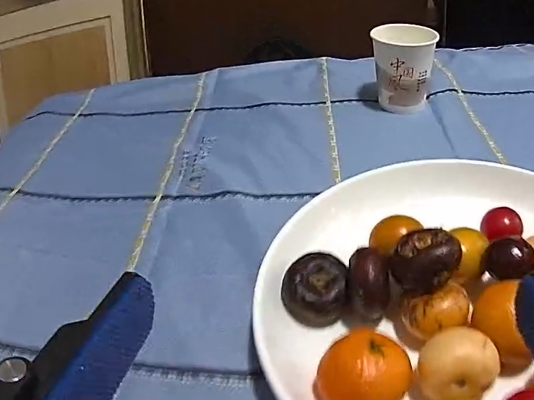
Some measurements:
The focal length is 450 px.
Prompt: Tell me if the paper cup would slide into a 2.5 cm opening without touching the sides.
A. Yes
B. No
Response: B

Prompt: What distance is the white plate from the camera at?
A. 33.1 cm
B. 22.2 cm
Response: A

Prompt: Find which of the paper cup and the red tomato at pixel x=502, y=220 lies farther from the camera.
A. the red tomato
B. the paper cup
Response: B

